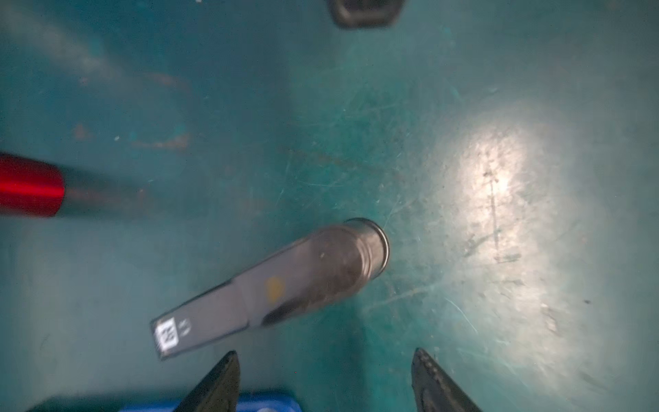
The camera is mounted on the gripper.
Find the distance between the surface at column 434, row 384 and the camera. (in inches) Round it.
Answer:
3
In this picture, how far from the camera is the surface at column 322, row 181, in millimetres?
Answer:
152
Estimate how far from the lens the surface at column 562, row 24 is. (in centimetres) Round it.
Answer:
12
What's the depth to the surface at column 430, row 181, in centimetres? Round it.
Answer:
14
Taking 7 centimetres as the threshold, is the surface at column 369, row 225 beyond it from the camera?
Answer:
Yes.
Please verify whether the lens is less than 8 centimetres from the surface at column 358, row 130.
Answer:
No.
